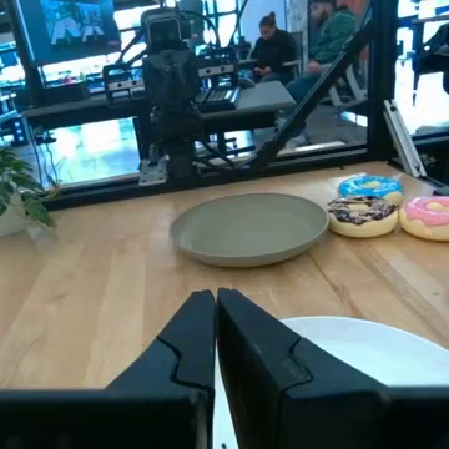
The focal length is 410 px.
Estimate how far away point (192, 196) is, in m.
0.695
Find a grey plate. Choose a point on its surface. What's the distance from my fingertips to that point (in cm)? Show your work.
Where the fingertips would meet: at (210, 299), depth ≈ 11.0 cm
Grey plate: at (250, 227), depth ≈ 54.0 cm
Forward = object depth − fingertip depth = 54.0 − 11.0 = 43.0 cm
Right of the fingertips ≈ 9.3 cm
Down from the fingertips ≈ -2.0 cm
Straight-line distance = √(forward² + right² + down²) = √(43.0² + 9.3² + (-2.0)²) = 44.0 cm
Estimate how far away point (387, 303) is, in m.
0.355
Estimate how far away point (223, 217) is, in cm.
56.9
